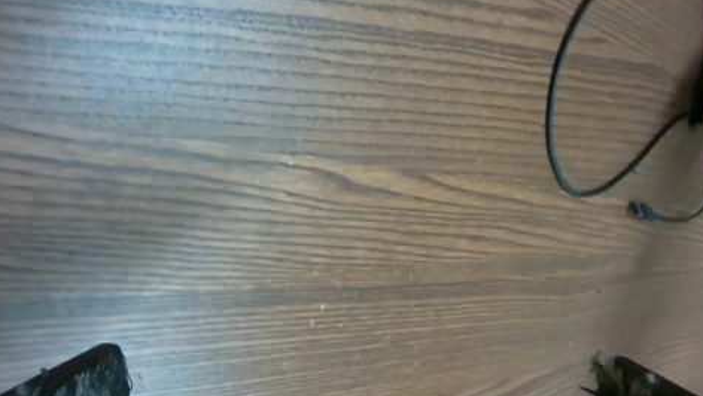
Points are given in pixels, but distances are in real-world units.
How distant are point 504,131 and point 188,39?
210 millimetres

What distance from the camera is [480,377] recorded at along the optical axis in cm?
37.7

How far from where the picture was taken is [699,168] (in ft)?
1.62

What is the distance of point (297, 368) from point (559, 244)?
23.9cm

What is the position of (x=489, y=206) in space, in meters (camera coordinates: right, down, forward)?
(0.096, 0.006, 0.334)

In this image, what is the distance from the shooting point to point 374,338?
30.7 cm

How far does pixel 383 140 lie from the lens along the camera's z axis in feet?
0.90

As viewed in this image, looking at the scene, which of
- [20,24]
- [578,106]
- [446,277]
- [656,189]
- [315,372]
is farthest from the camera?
[656,189]

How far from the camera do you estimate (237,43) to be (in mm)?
219

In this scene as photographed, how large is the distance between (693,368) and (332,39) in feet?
2.23

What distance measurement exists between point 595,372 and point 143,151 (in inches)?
18.67

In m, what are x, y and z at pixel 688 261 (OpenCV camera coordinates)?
(0.387, 0.073, 0.537)

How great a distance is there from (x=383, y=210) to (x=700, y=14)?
1.214ft

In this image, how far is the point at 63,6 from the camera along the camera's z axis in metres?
0.18

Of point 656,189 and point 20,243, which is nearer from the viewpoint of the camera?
point 20,243

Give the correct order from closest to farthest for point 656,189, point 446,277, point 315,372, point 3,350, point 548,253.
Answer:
point 3,350 < point 315,372 < point 446,277 < point 548,253 < point 656,189

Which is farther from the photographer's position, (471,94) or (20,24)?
(471,94)

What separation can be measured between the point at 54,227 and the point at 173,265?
0.05m

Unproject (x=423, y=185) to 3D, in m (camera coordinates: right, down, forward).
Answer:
(0.045, -0.008, 0.298)

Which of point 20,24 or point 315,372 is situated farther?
point 315,372

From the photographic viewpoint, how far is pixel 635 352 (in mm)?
519

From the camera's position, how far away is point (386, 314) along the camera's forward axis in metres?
0.31

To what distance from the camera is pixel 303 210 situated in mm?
257
